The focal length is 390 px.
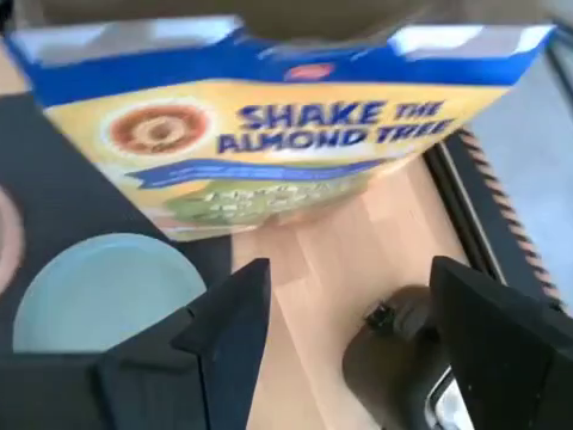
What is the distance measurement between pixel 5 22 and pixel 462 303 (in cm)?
31.7

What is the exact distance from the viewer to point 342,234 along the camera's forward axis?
464 millimetres

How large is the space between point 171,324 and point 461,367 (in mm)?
66

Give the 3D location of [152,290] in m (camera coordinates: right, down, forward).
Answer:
(-0.143, 0.081, 0.425)

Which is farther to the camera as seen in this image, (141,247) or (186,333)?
(141,247)

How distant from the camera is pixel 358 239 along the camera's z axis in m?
0.466

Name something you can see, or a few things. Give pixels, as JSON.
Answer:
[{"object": "box", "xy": [288, 124]}]

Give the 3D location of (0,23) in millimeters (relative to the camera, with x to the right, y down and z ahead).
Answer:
(-186, -125, 262)

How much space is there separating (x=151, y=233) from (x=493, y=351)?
408 mm

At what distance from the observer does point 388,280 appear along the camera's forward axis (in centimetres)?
46.0

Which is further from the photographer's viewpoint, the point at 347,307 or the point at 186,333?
the point at 347,307

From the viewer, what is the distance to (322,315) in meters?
0.445

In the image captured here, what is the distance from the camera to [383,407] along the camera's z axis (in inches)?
13.09

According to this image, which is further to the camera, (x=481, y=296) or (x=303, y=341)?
(x=303, y=341)

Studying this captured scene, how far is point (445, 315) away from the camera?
0.314 feet

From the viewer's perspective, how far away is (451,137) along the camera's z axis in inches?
19.32

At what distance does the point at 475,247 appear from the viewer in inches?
18.41
